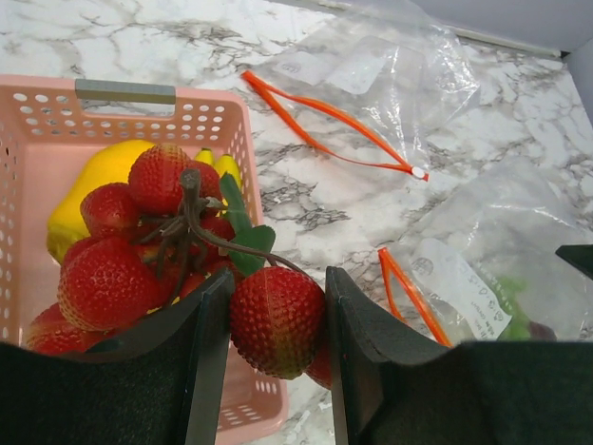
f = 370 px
- depth of the spot at pixel <525, 222>
In centimeters, please.
= 54.8
- Next, the distance between the spot at pixel <525, 222> and the spot at pixel <130, 413>. In centimeters, please.
= 61.2
- Depth to the spot at pixel <295, 322>, please. In centimeters, please.
= 12.0
- Please estimate how far the spot at pixel <295, 322> lies from the spot at pixel <223, 49>. In centimeters, please.
= 44.2
- How far is the spot at pixel <212, 39> from where the picture was taken? In centimeters, please.
= 47.3
